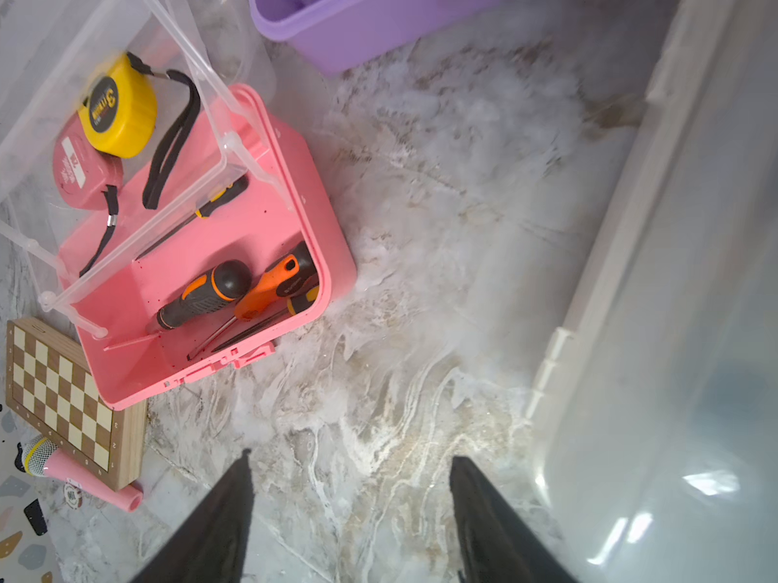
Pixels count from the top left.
Query: How do I reposition the tool tip sideways and up or down so it's aimed at the yellow tape seen at <116, 108>, in mm?
Result: 158 mm left; 92 mm up
Query: How far in front of the tool tip does the yellow tape seen at <116, 108> sit along the gripper's axis, ignoring sideways offset, in mm?
Result: 179 mm
